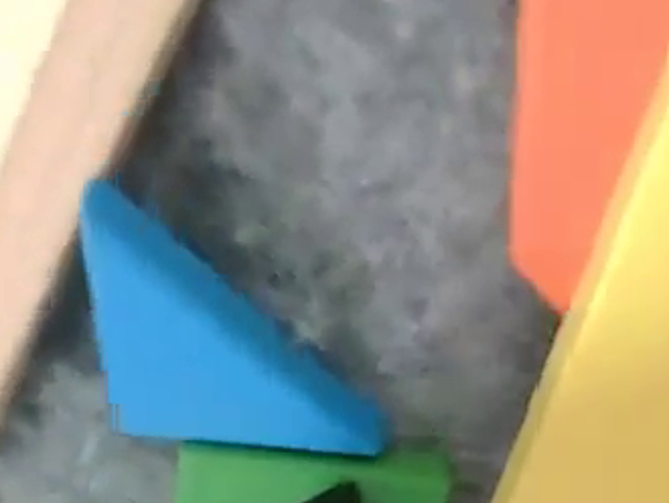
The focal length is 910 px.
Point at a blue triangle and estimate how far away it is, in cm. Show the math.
Location: (201, 370)
Opposite edges: (136, 435), (249, 302)
Apparent size = sqrt((249 - 136)^2 + (435 - 302)^2) = 175 px
Physical size: about 2.2 cm
Distance = focal length * physical size / apparent size = 910 * 2.2 / 175 = 11.4 cm
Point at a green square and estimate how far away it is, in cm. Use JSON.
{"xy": [234, 487], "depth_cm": 11.5}
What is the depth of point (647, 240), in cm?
10.0
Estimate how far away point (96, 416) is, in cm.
12.5
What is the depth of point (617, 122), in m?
0.101
